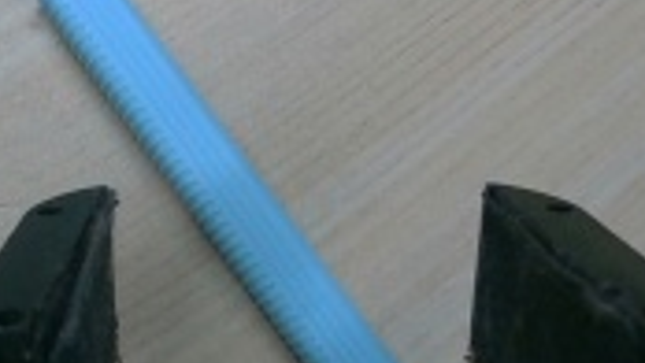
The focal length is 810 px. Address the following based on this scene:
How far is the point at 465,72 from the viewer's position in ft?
0.51

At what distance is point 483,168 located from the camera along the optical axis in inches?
6.07

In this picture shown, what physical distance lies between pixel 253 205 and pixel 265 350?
25 millimetres

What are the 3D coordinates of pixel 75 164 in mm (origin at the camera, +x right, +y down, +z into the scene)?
(-41, -3, 131)

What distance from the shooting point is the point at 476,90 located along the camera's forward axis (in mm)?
156

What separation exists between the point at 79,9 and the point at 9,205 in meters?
0.03

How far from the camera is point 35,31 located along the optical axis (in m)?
0.13

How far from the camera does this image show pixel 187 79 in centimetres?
13.5

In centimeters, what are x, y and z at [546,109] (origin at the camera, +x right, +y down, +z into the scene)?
(4.2, -1.4, 16.0)

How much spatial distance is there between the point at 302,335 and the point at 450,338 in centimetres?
2.9

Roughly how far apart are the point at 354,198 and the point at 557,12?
57 mm

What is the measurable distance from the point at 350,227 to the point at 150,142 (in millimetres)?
39

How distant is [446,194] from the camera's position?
151mm

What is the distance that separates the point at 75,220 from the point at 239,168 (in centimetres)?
5.1

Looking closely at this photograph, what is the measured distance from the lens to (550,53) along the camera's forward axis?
0.531ft

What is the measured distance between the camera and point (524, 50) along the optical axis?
0.16 m

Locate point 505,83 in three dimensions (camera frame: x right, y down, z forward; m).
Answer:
(0.034, -0.019, 0.158)

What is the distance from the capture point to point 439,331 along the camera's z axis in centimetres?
14.7
